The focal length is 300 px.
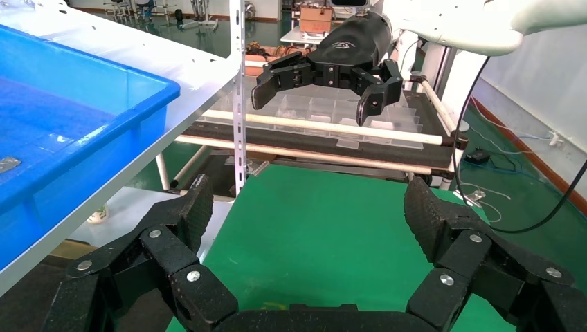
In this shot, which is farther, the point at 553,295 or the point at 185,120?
the point at 185,120

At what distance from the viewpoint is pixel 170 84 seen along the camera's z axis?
0.35 meters

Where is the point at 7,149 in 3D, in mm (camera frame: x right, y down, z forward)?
(-290, -21, 302)

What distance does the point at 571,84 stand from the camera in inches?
79.43

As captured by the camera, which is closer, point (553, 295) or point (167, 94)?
point (553, 295)

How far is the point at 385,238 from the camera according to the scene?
1.943 ft

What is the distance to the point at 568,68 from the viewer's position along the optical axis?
205.2cm

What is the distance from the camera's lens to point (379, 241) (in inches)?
23.11

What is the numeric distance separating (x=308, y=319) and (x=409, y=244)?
1.855 ft

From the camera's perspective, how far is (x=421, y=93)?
127.4cm

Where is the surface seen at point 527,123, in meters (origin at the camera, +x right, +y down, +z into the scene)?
(1.833, -0.364, 2.341)

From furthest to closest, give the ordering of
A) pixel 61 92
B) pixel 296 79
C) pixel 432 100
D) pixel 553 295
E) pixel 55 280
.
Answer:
pixel 432 100, pixel 55 280, pixel 61 92, pixel 296 79, pixel 553 295

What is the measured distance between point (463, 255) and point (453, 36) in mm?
499

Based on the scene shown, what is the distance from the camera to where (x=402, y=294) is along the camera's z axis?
0.49 metres

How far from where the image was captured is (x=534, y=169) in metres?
2.22

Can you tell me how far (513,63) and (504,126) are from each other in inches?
21.29

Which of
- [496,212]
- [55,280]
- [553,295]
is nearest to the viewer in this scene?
[553,295]

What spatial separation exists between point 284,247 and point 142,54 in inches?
18.44

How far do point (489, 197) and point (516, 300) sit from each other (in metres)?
2.19

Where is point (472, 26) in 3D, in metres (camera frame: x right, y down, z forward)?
(0.280, -0.225, 0.469)

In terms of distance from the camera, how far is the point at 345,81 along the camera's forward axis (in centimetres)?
31.2

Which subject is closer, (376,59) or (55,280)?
(376,59)

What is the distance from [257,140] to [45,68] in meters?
0.62
